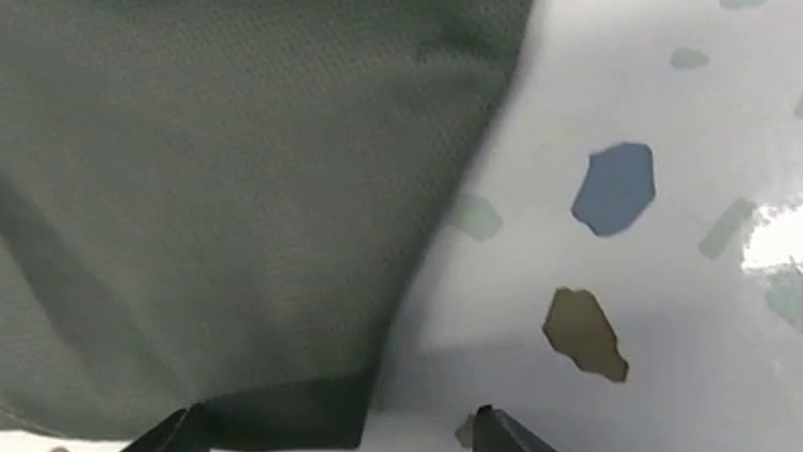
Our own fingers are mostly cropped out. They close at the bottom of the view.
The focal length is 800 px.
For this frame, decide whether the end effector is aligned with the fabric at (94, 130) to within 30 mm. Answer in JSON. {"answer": false}
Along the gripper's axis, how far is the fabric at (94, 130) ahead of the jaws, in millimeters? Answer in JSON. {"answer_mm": 44}
